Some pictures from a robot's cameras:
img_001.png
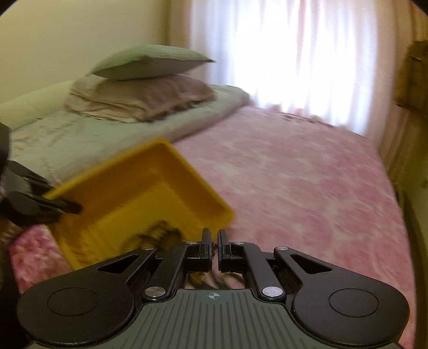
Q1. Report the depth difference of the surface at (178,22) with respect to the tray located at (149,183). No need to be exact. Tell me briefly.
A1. It's 1.26 m farther away.

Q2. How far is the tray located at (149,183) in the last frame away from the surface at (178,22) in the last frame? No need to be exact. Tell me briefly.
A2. About 2.21 m apart.

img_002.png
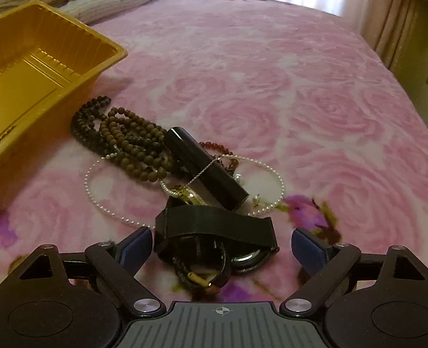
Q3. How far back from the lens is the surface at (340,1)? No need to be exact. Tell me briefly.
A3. Its depth is about 1.29 m.

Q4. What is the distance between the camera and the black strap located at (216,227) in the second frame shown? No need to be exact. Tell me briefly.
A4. I'd estimate 0.14 m.

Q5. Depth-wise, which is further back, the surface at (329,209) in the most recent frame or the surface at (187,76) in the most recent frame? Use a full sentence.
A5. The more distant is the surface at (187,76) in the most recent frame.

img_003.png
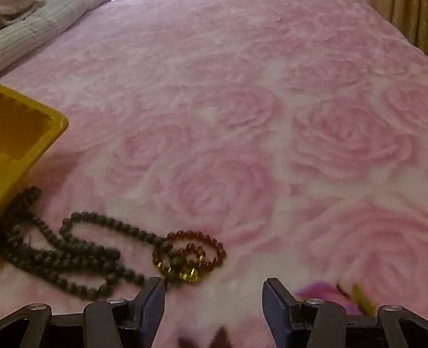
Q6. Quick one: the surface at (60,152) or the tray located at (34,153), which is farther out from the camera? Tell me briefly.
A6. The surface at (60,152), I'd say.

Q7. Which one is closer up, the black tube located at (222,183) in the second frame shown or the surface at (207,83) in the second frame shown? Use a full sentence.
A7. That would be the black tube located at (222,183) in the second frame shown.

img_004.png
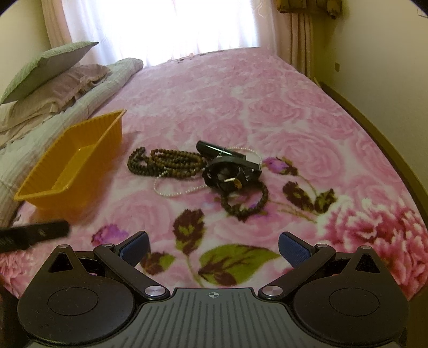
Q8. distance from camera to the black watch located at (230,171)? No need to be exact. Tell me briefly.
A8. About 0.25 m.

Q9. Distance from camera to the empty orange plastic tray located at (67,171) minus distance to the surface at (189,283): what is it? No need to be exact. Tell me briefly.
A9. 0.19 m behind.

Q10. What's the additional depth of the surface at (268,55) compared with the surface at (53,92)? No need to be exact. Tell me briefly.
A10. Roughly 0.33 m.

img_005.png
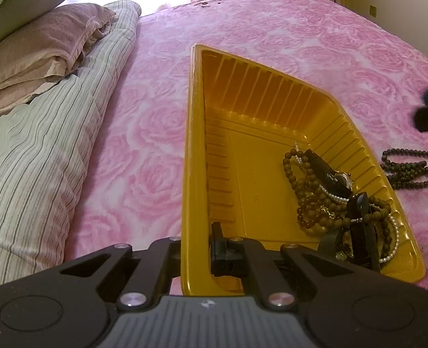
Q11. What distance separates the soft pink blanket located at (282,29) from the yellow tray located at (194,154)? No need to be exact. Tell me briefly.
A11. I get 0.68 m.

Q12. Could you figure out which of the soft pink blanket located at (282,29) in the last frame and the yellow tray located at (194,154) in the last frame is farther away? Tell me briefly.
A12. I'd go with the soft pink blanket.

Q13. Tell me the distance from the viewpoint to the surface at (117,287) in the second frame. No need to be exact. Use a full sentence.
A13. The camera is 0.07 m from the surface at (117,287) in the second frame.

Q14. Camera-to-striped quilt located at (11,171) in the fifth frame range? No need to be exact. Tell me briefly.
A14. It's roughly 0.22 m from the lens.

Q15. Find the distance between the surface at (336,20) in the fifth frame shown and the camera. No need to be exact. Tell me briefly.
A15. Close to 0.63 m.

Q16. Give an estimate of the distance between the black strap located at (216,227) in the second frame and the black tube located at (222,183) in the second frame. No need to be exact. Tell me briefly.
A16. About 0.04 m.

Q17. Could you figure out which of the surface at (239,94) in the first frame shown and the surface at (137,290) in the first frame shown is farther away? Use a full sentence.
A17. The more distant is the surface at (239,94) in the first frame shown.

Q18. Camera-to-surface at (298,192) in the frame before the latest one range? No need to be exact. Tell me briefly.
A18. Roughly 0.23 m from the viewpoint.

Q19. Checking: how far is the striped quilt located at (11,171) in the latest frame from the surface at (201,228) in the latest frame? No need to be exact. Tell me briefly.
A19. Best guess: 0.26 m.

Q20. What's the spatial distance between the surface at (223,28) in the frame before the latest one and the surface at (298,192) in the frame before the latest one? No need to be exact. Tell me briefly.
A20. Roughly 1.84 m in a straight line.

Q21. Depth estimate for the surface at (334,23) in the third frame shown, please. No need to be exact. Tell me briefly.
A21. It's about 0.62 m away.

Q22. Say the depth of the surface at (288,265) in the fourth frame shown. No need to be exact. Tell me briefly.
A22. I'd say 0.17 m.

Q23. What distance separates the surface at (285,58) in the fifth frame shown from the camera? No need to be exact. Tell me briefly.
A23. Maybe 0.50 m.

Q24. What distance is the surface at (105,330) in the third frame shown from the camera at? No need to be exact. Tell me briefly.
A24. Estimated at 0.08 m.

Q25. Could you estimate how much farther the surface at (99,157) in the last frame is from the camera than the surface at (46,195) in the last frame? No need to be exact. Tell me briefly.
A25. Around 0.13 m, I think.

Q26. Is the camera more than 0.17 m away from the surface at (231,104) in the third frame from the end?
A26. yes

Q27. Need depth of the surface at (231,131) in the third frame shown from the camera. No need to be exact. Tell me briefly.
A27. Close to 0.33 m.

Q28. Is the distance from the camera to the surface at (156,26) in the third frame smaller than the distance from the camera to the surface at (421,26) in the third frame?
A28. yes

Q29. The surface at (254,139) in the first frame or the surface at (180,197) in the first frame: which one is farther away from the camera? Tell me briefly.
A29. The surface at (254,139) in the first frame is deeper.

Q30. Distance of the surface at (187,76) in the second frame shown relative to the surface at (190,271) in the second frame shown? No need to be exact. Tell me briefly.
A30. My estimate is 0.28 m.

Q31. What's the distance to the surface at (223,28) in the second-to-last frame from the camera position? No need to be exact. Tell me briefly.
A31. Approximately 1.39 m.

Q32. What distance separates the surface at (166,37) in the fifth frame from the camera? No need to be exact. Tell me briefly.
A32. Somewhere near 0.73 m.

